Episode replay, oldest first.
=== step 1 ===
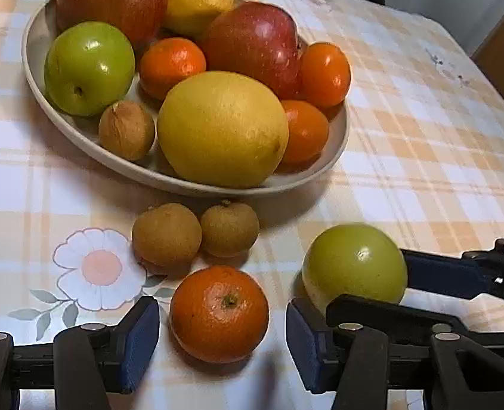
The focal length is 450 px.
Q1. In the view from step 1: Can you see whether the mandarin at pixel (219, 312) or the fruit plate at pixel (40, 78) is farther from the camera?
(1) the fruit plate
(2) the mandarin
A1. (1) the fruit plate

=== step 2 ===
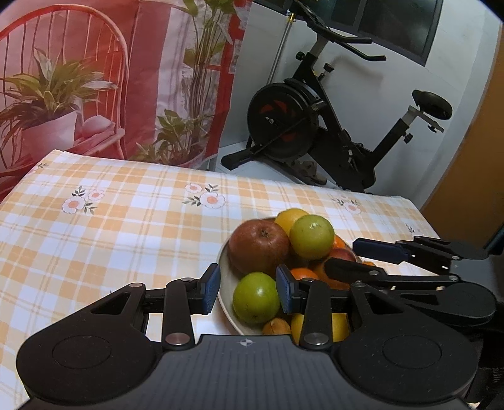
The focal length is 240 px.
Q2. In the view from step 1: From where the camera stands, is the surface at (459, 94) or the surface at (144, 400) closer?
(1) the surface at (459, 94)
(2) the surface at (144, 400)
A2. (2) the surface at (144, 400)

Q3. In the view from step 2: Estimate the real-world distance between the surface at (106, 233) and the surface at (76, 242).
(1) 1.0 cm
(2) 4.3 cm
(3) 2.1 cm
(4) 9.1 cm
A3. (2) 4.3 cm

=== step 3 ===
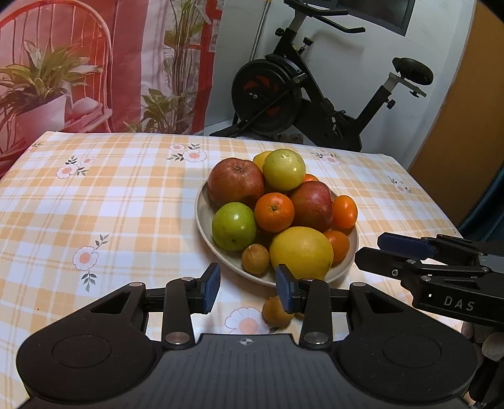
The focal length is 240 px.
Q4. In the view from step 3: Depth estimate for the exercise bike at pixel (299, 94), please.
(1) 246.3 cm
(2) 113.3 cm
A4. (2) 113.3 cm

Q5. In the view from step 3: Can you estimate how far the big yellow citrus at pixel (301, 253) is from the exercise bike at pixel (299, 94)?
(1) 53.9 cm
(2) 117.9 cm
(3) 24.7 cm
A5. (2) 117.9 cm

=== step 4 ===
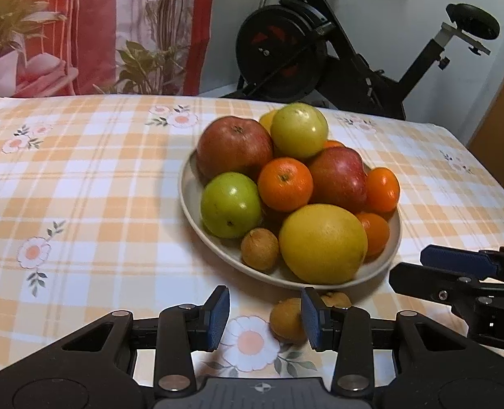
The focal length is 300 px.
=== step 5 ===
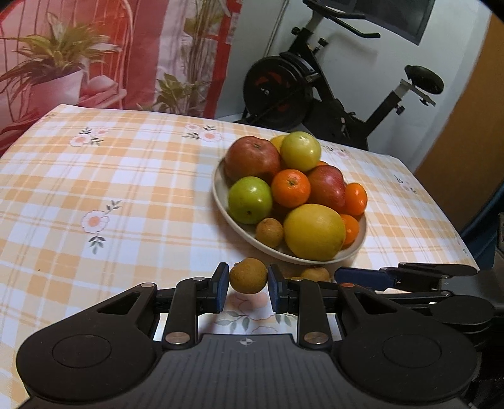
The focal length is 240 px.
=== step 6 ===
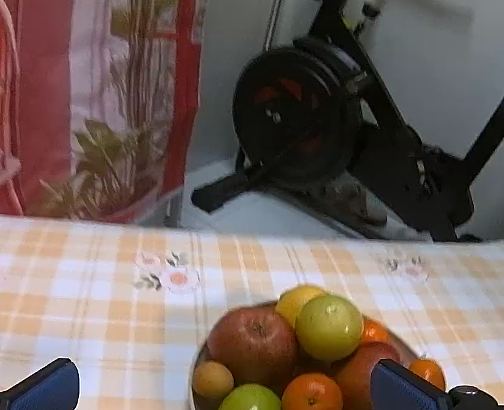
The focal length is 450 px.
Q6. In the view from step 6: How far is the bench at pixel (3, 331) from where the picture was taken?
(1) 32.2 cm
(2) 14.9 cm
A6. (1) 32.2 cm

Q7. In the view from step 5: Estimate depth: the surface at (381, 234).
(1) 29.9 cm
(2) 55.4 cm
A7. (1) 29.9 cm

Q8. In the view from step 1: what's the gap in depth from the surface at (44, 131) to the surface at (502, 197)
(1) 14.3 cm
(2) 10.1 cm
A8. (1) 14.3 cm

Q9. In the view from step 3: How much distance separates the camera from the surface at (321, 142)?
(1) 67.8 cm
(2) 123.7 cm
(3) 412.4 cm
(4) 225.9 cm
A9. (2) 123.7 cm

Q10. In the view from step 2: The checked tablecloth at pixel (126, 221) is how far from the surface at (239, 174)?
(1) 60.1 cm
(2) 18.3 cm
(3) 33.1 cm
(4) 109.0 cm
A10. (4) 109.0 cm

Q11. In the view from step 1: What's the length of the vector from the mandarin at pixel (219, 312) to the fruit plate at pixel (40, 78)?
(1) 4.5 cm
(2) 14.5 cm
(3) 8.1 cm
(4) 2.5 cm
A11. (2) 14.5 cm

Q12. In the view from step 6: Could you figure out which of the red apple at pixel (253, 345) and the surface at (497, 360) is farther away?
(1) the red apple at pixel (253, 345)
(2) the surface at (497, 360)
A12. (2) the surface at (497, 360)

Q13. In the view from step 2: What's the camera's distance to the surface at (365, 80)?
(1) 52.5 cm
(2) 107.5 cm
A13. (2) 107.5 cm

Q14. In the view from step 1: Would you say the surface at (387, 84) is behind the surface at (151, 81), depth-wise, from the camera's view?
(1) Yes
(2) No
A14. (1) Yes

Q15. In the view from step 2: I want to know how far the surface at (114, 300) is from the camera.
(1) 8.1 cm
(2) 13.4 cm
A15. (1) 8.1 cm

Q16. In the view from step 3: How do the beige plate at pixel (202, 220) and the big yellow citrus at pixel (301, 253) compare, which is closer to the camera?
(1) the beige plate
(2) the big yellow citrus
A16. (2) the big yellow citrus

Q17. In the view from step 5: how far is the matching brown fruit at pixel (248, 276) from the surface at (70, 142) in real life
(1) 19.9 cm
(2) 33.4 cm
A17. (2) 33.4 cm

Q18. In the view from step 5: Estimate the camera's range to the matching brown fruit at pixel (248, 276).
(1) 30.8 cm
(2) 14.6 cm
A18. (2) 14.6 cm

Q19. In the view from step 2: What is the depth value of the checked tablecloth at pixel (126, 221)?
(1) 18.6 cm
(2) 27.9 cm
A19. (2) 27.9 cm

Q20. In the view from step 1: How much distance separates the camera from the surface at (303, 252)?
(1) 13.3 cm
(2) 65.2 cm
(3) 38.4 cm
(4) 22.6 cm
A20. (4) 22.6 cm

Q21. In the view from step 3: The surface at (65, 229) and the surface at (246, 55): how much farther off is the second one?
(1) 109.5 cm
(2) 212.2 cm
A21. (1) 109.5 cm

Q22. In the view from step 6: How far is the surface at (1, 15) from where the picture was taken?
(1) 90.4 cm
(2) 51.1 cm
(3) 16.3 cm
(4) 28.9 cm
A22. (2) 51.1 cm

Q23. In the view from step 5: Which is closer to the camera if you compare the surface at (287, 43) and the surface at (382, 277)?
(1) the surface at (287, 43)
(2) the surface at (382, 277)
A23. (2) the surface at (382, 277)

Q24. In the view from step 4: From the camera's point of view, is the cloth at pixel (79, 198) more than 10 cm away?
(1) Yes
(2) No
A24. (1) Yes

